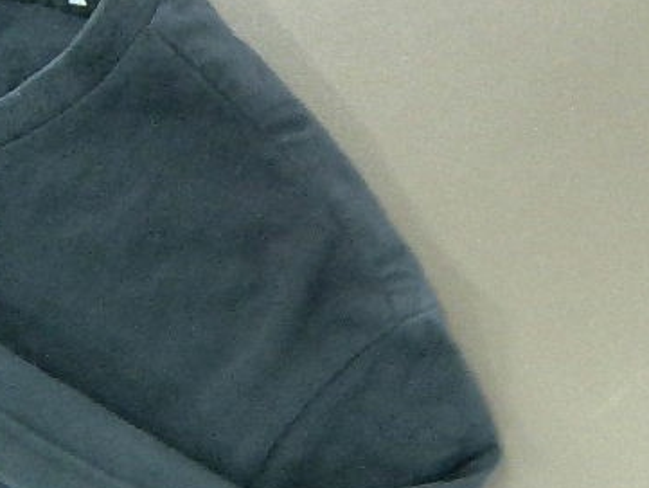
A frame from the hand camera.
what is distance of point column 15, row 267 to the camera 0.280 meters
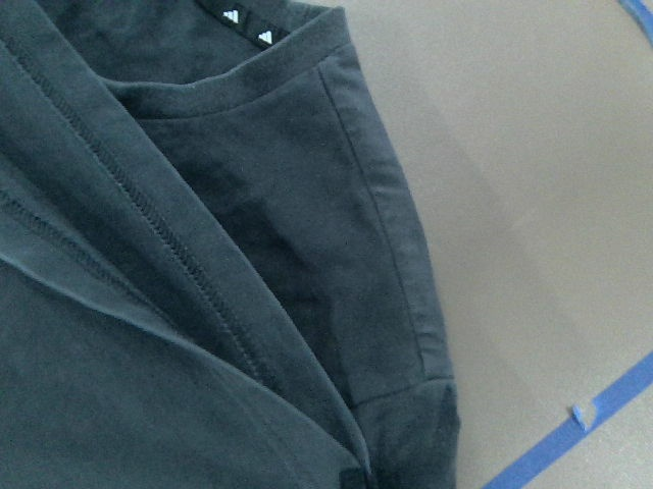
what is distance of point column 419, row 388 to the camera 0.175 meters
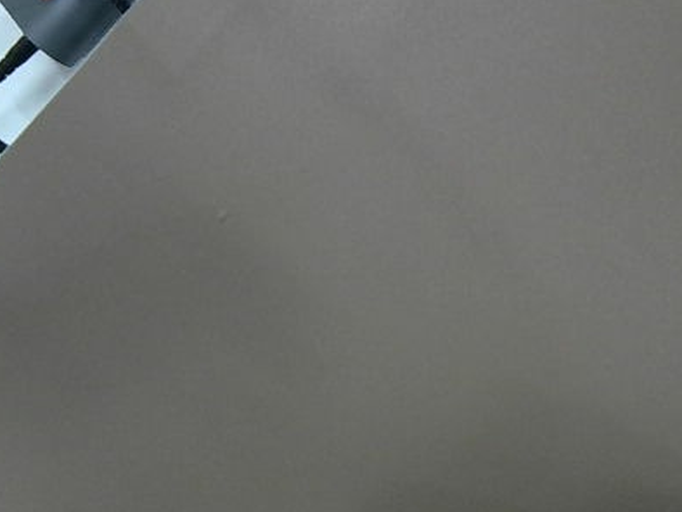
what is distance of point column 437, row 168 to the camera 0.287 meters
